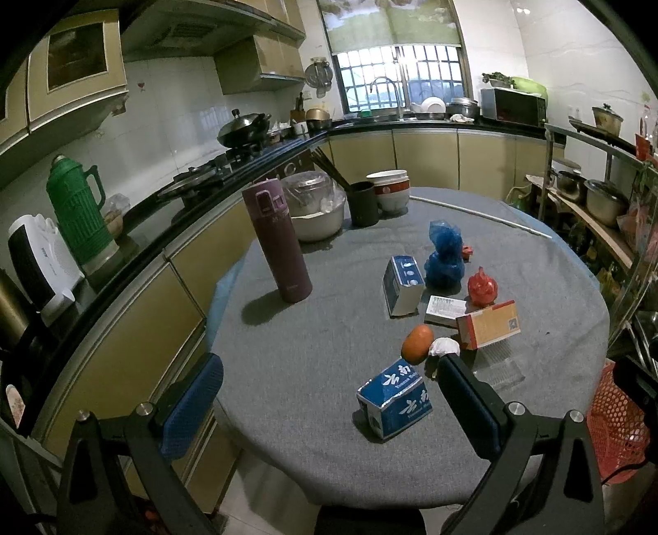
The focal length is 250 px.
To slide the orange box located at (490, 325) toward the centre of the photo, which side of it should I push, right or left?
=> Right.
If the photo were flipped upside down, which of the purple flask or the orange peel would end up nearer the bottom edge?
=> The purple flask.
If this photo were printed as a transparency, would the crumpled white tissue appear on the right or left when viewed face-up?
=> Right.
